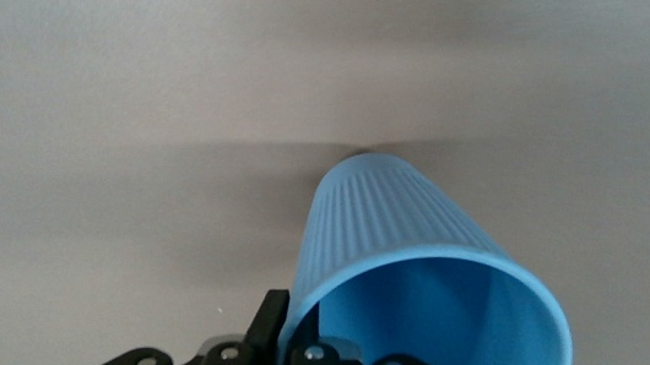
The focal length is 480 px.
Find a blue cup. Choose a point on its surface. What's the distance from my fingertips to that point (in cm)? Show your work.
Where the fingertips would meet: pixel (287, 336), depth ≈ 16.4 cm
Blue cup: pixel (405, 277), depth ≈ 23.4 cm
Forward = object depth − fingertip depth = 23.4 − 16.4 = 7.0 cm
Right of the fingertips ≈ 5.3 cm
Down from the fingertips ≈ -0.3 cm
Distance = √(forward² + right² + down²) = √(7.0² + 5.3² + (-0.3)²) = 8.8 cm
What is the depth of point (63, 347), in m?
0.276
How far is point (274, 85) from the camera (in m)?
0.226
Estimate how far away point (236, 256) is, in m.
0.257
